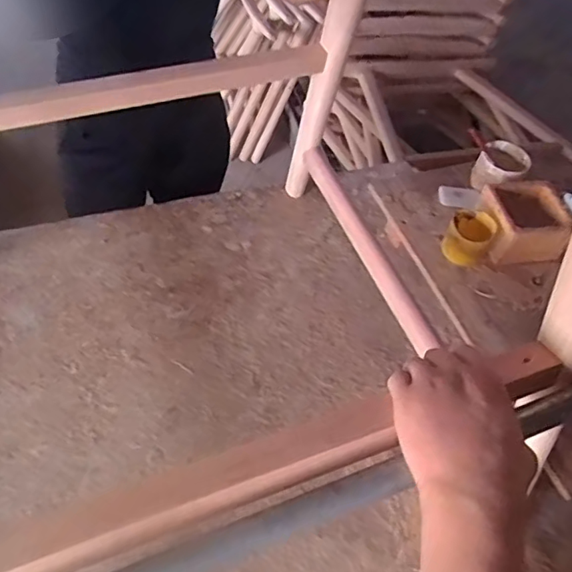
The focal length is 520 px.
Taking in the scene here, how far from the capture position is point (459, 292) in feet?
2.820

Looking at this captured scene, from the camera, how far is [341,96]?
186.1cm

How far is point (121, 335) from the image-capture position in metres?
0.823

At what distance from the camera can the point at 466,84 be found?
196.9 cm

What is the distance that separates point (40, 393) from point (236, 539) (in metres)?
0.495

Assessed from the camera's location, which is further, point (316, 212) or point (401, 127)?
point (401, 127)

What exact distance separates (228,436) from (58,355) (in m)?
0.293

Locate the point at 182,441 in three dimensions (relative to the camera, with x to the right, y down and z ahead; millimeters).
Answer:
(-144, 217, 730)

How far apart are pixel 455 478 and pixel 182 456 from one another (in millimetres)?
445

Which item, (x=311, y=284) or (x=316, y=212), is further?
(x=316, y=212)

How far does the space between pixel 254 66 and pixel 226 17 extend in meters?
1.569

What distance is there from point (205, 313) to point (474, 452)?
55.6cm

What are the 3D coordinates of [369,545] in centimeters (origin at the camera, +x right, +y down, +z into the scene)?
(10.3, 32.4, 66.6)

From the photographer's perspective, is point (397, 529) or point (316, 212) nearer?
point (397, 529)

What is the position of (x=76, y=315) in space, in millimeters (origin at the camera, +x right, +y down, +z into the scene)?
(-341, 49, 840)

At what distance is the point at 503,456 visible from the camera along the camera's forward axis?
38.6 centimetres

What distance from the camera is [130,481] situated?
27.57 inches

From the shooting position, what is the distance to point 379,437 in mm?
421

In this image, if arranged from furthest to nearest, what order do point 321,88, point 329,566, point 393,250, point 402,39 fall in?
point 402,39 > point 393,250 > point 321,88 > point 329,566

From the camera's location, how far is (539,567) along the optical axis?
67.6cm

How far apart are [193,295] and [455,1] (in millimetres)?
1716

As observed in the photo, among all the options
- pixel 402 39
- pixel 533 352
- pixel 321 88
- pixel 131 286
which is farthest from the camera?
pixel 402 39

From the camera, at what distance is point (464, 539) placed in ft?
1.120
